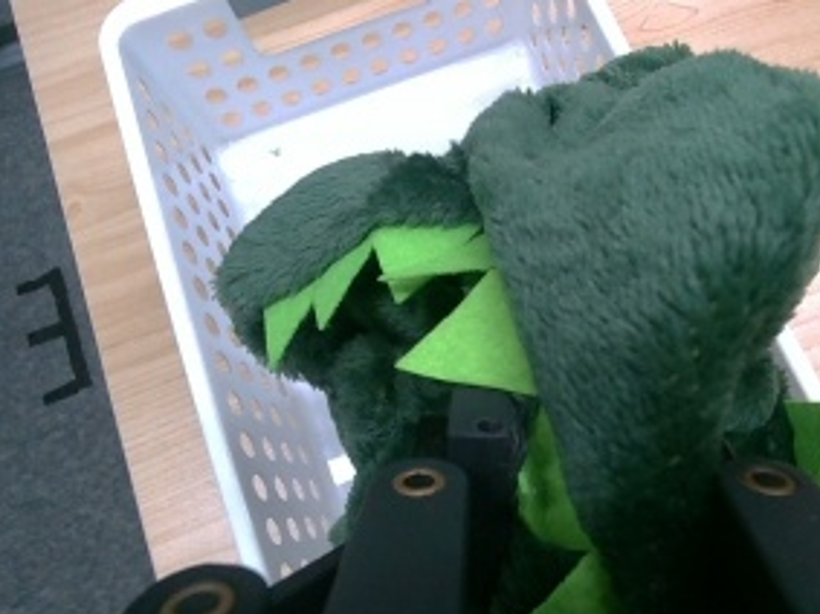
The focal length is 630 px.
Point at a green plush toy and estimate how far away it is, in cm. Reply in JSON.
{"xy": [566, 265], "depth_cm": 7.5}
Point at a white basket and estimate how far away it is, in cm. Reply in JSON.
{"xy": [239, 117], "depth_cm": 27.8}
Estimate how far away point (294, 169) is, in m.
0.287
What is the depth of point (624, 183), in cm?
7.3
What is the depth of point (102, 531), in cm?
83.3
